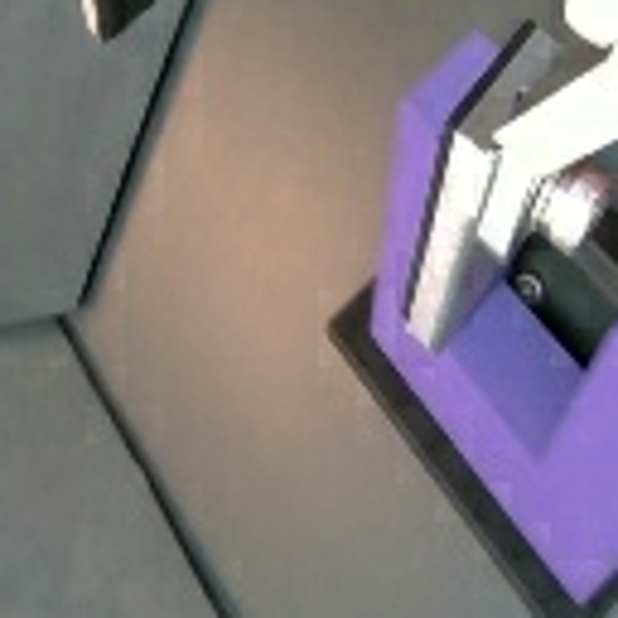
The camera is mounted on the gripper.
(1) what depth is the spot at 282,98 at
Solution: about 0.346 m
(2) what depth is the spot at 55,446 at
Solution: about 0.419 m
(3) Which is closest to the camera between the spot at 31,2 and the spot at 456,403?
Solution: the spot at 456,403
(4) Work out how far the spot at 26,94 is from the camera's viewpoint.
Solution: about 0.379 m
